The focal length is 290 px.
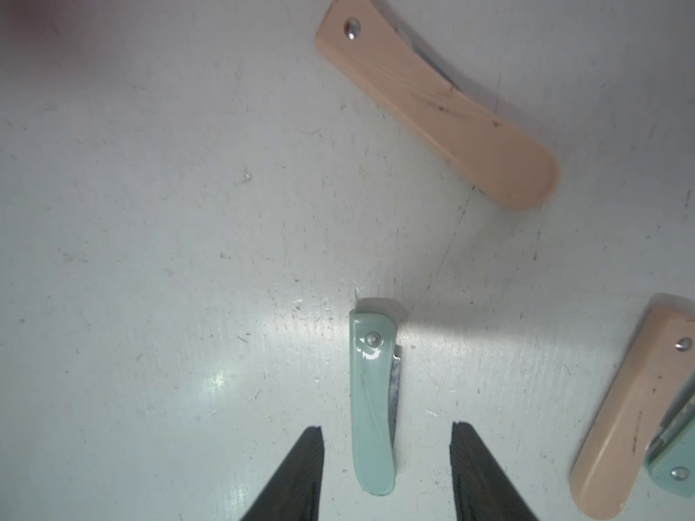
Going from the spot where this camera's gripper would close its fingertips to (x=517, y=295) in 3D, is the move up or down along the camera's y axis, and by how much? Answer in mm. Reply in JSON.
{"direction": "up", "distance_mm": 39}

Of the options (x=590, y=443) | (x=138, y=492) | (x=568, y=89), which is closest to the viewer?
(x=568, y=89)

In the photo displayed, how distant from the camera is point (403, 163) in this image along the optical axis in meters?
0.12

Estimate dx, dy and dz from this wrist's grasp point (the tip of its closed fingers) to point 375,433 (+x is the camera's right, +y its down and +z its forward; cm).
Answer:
(0.5, 2.8, 5.1)

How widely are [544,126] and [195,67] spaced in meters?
0.14

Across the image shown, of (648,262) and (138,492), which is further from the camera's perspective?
(138,492)

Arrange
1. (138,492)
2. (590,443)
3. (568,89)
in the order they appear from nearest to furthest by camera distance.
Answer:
(568,89) → (590,443) → (138,492)

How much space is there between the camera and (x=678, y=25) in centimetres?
9.4

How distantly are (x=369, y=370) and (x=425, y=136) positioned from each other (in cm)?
9.6

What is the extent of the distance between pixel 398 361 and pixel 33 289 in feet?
0.66

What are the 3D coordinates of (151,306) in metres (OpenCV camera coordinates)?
(-0.102, 0.023, 0.156)

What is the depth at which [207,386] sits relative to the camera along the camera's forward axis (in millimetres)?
162

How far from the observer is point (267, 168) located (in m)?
0.13

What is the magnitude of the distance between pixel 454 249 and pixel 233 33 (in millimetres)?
120

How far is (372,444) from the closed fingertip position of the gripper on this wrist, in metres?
0.06

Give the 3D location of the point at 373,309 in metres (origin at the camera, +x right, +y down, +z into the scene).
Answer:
(0.013, 0.021, 0.134)

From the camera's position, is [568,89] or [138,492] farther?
[138,492]

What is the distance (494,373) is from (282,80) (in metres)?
0.15

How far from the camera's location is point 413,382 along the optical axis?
0.457 feet

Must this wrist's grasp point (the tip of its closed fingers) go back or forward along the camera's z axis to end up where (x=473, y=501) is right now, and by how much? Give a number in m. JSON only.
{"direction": "back", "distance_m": 0.024}

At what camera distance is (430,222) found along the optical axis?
0.12 metres

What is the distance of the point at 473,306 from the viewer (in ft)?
0.41

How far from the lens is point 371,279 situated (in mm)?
131

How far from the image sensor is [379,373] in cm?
13.5

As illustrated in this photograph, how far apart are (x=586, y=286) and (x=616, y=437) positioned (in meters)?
0.06

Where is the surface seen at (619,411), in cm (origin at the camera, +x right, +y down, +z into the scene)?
(11.6, 6.0, 11.8)

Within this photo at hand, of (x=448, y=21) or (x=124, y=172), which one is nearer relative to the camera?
(x=448, y=21)
